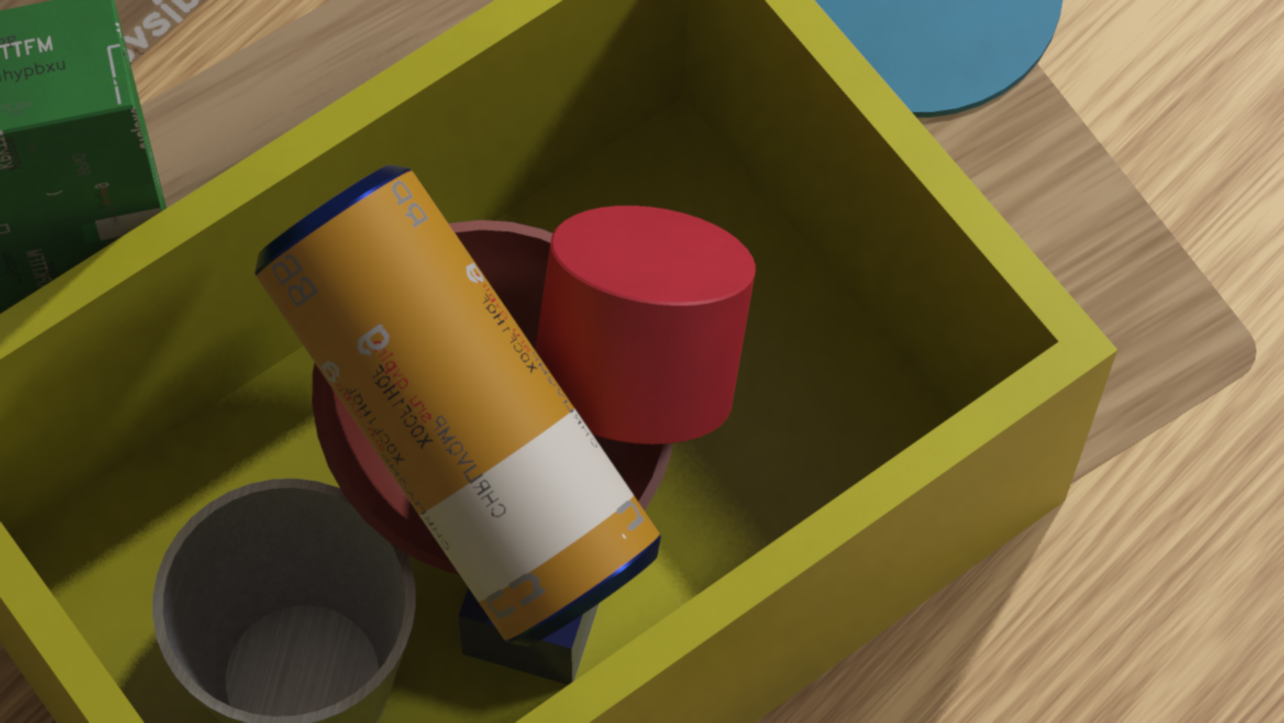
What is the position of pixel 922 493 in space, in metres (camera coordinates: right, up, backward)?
(0.080, -0.038, -0.987)

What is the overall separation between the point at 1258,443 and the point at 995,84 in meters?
0.151

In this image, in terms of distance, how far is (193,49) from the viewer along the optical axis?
1.171 metres

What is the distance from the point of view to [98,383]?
1.048 m

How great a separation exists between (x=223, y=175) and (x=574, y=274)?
11.7cm

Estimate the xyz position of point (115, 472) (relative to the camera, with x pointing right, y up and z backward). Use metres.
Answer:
(-0.168, -0.036, -1.106)

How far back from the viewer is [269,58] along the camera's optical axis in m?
1.170

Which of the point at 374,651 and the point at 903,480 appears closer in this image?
the point at 903,480

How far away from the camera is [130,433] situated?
3.583ft

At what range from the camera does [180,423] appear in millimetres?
1110

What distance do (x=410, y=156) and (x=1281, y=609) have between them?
0.310m

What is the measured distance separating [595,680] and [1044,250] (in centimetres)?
26.9

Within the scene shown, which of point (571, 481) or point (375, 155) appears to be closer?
point (571, 481)

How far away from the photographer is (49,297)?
100.1 centimetres

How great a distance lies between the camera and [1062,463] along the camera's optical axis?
3.502 feet

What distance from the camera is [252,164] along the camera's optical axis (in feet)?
3.345

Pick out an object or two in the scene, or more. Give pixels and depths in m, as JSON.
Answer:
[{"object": "cylinder", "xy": [645, 321], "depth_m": 0.970}, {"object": "cup", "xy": [284, 606], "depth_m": 1.083}]

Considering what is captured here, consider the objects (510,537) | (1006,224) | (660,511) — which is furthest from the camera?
(660,511)
